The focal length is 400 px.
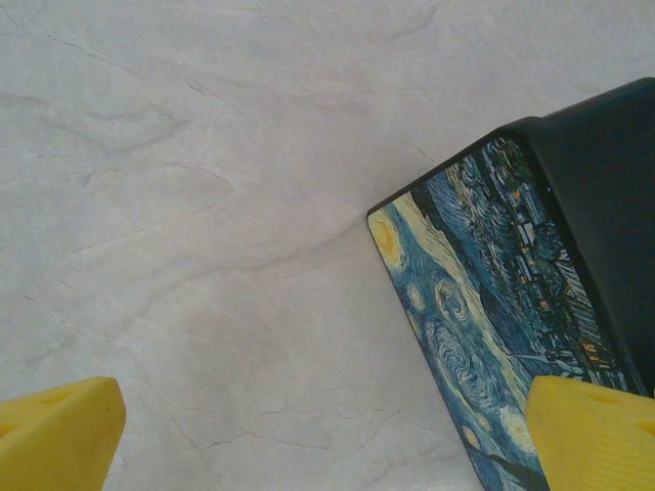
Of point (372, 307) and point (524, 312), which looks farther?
point (372, 307)

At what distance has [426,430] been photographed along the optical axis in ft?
1.023

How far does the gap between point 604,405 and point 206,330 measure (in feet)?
0.837

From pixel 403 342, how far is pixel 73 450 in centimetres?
26.8

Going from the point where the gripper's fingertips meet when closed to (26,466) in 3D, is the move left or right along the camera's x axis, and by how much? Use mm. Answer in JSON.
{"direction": "left", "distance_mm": 49}

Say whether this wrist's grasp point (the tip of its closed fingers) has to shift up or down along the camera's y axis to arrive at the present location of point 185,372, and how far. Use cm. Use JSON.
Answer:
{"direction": "down", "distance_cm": 5.4}

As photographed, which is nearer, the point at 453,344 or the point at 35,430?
the point at 35,430

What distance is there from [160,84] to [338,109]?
0.456 feet

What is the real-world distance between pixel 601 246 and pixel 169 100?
0.290m

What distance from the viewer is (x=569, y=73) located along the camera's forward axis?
381 mm

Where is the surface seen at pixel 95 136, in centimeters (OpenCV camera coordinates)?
(-16.4, -8.0, 28.9)

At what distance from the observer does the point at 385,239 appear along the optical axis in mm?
300

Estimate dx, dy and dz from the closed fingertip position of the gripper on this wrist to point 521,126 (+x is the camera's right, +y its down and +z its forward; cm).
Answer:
(7.7, -8.2, 6.2)

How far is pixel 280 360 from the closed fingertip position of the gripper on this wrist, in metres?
0.211

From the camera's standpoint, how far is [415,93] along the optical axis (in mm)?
345

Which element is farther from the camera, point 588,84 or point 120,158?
point 588,84

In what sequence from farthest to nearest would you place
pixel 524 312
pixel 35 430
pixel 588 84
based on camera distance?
pixel 588 84 > pixel 524 312 > pixel 35 430

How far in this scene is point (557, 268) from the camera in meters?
0.159

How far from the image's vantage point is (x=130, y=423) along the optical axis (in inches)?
10.67

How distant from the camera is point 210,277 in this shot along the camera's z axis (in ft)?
0.962

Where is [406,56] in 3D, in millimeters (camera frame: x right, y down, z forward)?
(74, -166, 348)

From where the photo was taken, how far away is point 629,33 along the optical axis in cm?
40.3

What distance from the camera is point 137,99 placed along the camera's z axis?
0.298m

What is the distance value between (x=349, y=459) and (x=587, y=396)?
25.6 centimetres

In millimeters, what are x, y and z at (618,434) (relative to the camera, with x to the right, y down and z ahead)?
(49, 31, 66)

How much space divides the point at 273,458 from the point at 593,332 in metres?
0.226

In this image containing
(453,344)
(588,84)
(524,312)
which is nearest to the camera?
(524,312)
